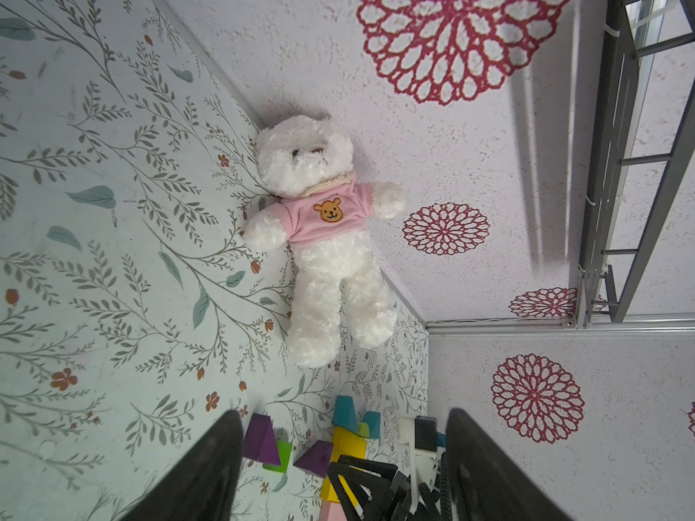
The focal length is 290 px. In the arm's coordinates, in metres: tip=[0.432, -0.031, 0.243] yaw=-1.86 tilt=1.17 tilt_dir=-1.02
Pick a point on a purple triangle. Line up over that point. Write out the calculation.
Purple triangle: pixel (260, 449)
Where the gripper would land: (349, 422)
Offset right in the picture ~ 0.159 m, ignoring height (the point only appears left of the landing spot because of the viewpoint)
Offset up in the picture ~ -0.074 m
Picture right, in the arm's axes = (cos(yaw), sin(yaw)) = (cos(-1.86), sin(-1.86)) = (-0.285, -0.958)
Picture up, in the arm's axes = (-sin(yaw), cos(yaw)) = (0.958, -0.285)
Move = offset right * picture right + offset up * picture up = 0.159 * (-0.285, -0.958) + (-0.074) * (0.958, -0.285) = (-0.116, -0.131) m
Goal = tip + move = (0.432, -0.031) + (-0.116, -0.131) = (0.316, -0.162) m
Distance to move = sqrt((-0.116)**2 + (-0.131)**2) = 0.175 m
Lined up already (within 0.02 m)? 0.175 >= 0.02, so no
